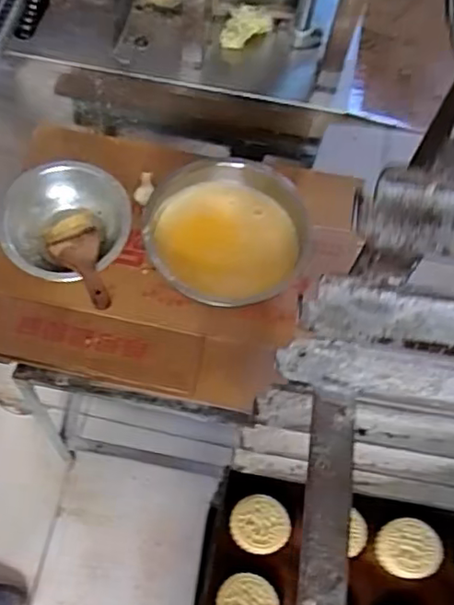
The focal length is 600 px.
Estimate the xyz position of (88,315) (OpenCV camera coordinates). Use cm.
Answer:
(-20.2, 2.2, 86.1)

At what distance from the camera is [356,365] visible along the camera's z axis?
1.498 feet

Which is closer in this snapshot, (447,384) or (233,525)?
(447,384)

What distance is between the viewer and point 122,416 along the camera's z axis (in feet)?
4.398

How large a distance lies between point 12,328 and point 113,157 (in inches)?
12.88

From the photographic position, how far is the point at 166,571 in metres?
1.185

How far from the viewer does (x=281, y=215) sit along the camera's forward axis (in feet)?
2.969

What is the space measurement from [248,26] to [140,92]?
7.31 inches

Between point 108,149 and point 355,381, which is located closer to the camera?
point 355,381

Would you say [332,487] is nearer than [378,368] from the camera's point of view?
Yes

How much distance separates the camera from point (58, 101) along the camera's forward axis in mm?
1050

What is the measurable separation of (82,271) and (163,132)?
15.16 inches

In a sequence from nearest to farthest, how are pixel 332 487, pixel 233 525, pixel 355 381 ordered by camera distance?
pixel 332 487, pixel 355 381, pixel 233 525

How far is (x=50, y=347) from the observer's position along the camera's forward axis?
0.814m

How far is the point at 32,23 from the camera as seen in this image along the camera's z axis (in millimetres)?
992

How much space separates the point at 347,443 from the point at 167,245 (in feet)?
1.701

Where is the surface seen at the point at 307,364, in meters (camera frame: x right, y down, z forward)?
(0.058, 0.048, 0.454)

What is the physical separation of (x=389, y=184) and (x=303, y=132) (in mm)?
743

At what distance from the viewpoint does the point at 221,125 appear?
1.055m

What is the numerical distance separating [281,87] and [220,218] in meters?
0.209

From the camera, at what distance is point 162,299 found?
889 millimetres

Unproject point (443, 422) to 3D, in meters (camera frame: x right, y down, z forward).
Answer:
(0.187, 0.108, 0.540)

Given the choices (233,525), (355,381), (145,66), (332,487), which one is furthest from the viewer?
(145,66)
